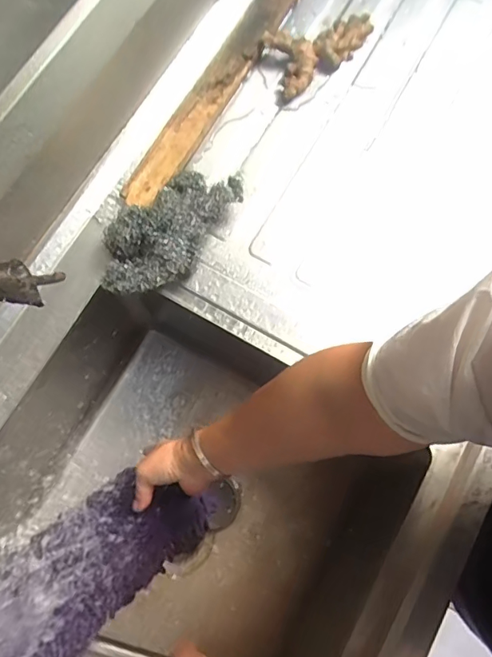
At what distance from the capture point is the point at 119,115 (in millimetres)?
614

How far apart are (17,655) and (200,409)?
1.298ft

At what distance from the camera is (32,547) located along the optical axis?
546 mm

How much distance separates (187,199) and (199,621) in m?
0.572

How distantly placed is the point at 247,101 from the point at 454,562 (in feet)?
1.943

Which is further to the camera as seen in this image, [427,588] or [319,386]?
[427,588]

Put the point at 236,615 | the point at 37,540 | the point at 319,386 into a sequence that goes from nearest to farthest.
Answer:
the point at 319,386, the point at 37,540, the point at 236,615

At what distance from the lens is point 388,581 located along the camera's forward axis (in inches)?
19.94

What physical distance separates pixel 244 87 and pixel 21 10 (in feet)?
0.919

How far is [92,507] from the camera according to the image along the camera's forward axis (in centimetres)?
59.4

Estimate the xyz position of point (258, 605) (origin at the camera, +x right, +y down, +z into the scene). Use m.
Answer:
(0.017, 0.387, 0.699)

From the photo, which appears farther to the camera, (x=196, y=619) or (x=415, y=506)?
(x=196, y=619)

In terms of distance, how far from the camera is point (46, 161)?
0.529 m

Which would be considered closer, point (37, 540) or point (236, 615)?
point (37, 540)

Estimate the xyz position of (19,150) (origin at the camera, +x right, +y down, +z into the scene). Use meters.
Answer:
(-0.223, -0.175, 0.491)

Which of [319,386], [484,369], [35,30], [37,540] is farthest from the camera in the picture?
[37,540]

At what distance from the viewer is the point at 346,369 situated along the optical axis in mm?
364

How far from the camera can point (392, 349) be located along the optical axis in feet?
1.062

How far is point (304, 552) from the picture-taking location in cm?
67.3

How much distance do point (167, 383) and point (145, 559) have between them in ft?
0.980

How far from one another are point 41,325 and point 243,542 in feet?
1.380

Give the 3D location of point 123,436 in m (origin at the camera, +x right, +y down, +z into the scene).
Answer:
(-0.190, 0.166, 0.773)

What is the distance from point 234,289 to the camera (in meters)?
0.571
